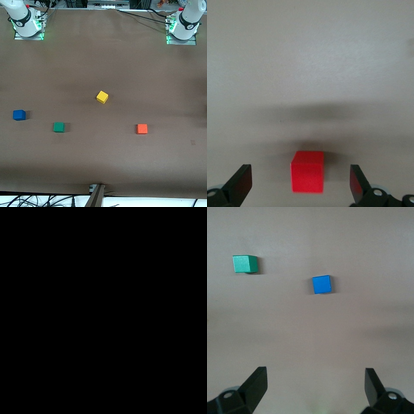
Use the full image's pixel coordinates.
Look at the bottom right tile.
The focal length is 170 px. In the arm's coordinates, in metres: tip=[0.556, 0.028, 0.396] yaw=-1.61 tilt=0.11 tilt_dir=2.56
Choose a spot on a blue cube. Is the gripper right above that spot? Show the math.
Blue cube: at (321, 284)
Where the gripper would land: (331, 303)
Error right in the picture ≈ -0.028 m
Error up in the picture ≈ 0.066 m
Picture right, in the arm's axes = (cos(yaw), sin(yaw)) = (cos(-1.61), sin(-1.61)) = (-0.039, -0.999)
Picture up, in the arm's axes = (-sin(yaw), cos(yaw)) = (0.999, -0.039)
Move = error right * picture right + error up * picture up = -0.028 * (-0.039, -0.999) + 0.066 * (0.999, -0.039) = (0.067, 0.025) m
Goal = tip + move = (0.556, 0.028) + (0.067, 0.025) = (0.623, 0.053) m
Length of the move = sqrt(0.067^2 + 0.025^2) = 0.072 m
Lined up (within 0.02 m)? 0.072 >= 0.02, so no
